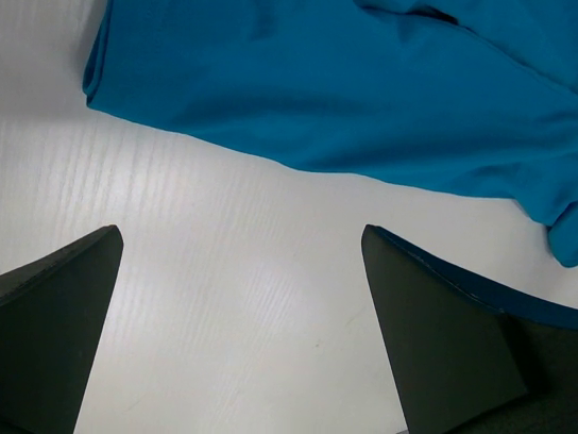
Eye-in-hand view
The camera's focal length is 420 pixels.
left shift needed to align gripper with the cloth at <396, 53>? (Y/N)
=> N
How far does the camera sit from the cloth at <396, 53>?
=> 215 mm
